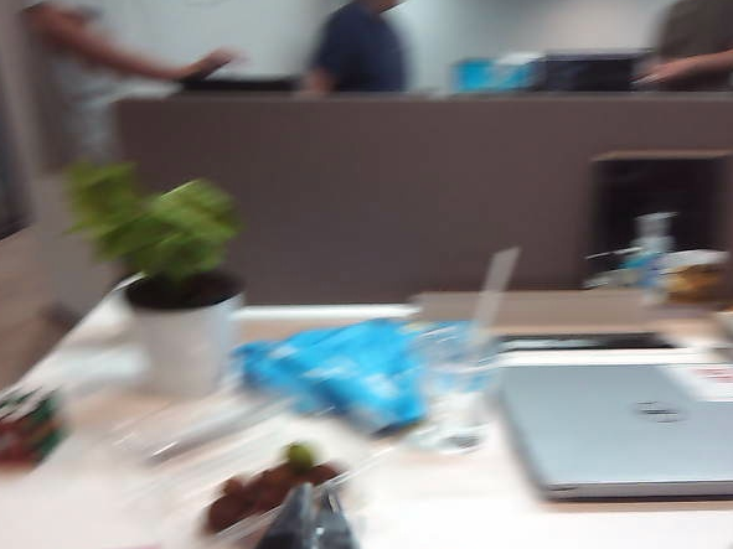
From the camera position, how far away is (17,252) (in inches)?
140.81

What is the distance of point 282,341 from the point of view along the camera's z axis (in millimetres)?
811

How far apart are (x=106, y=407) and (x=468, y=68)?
2.951 m

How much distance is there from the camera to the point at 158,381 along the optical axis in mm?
660

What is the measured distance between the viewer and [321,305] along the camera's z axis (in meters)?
0.913

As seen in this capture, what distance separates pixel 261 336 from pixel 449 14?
108.63 inches

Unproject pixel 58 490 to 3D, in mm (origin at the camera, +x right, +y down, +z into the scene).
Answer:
(-282, 198, 519)

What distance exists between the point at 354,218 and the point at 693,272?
0.559 meters

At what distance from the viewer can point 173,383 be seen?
2.146 feet

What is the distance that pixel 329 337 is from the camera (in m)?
0.744

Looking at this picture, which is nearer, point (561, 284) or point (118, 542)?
point (118, 542)

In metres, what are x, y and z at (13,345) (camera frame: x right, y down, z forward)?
(-1.430, 0.287, 2.296)

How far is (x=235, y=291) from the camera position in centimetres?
65.8

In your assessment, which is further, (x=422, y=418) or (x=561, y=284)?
(x=561, y=284)

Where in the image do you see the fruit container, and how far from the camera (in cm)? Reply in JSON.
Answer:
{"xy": [268, 492], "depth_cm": 46.8}

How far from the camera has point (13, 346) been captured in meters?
2.283

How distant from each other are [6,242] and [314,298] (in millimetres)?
3684

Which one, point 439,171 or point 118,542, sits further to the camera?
point 439,171
